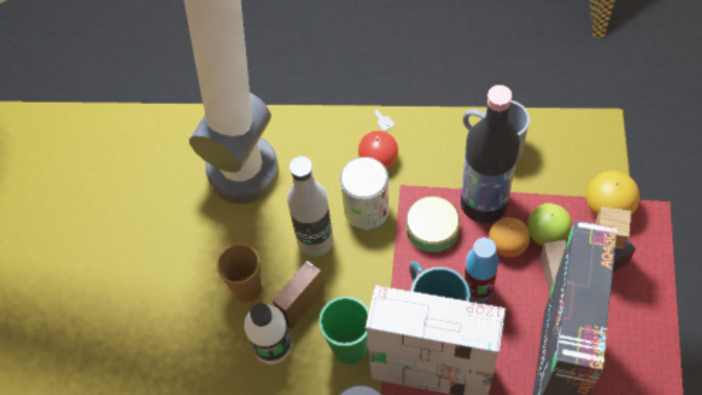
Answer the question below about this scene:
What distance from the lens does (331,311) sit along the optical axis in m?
1.337

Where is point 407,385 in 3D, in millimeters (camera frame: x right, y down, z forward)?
(82, 276, 1368)

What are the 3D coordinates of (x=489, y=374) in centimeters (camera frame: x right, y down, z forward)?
(18.4, 23.5, 124.7)

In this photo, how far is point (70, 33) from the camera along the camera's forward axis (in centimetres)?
281.5

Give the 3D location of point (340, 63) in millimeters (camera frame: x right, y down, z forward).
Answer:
(-32, -391, 2702)

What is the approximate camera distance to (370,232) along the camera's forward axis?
4.907 ft

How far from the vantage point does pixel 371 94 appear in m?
2.642

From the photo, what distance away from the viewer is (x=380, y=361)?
1.298 m

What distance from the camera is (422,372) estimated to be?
1302 mm

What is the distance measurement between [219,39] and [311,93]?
1.490m

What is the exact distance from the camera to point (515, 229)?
142.0 cm

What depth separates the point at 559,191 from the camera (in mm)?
1513

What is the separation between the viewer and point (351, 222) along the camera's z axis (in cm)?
148.9
